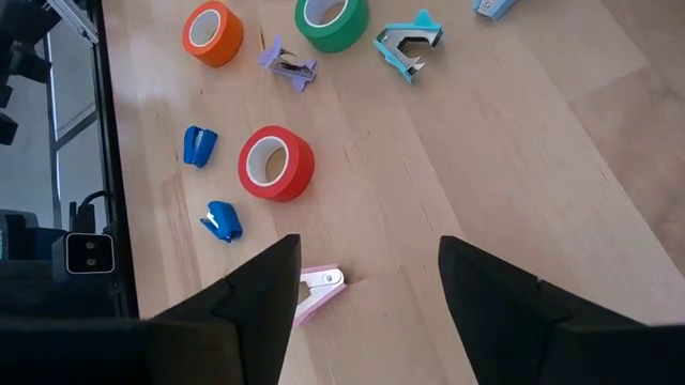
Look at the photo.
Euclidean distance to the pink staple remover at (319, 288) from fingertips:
16.2 cm.
